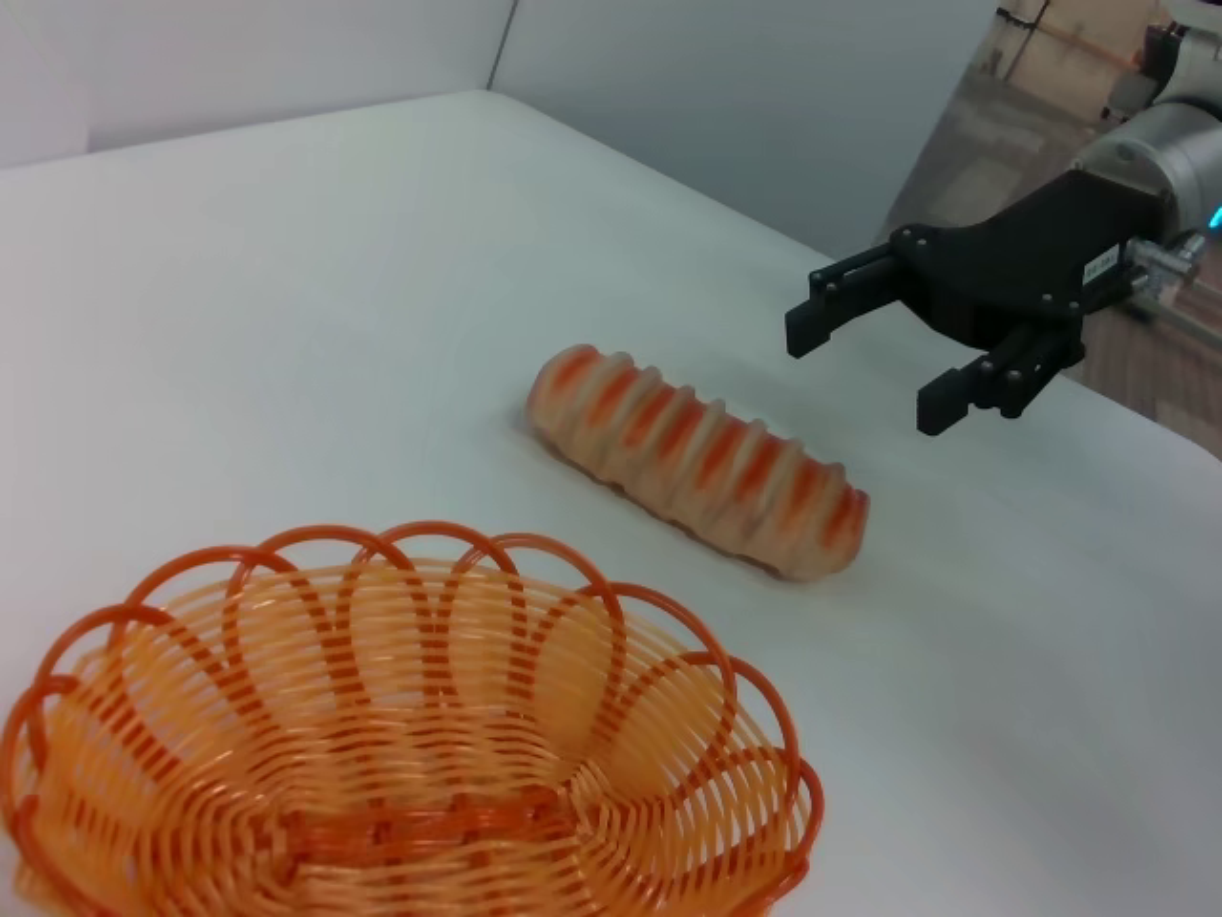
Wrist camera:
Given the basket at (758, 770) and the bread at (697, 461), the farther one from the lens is the bread.
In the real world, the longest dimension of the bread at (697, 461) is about 5.4 in.
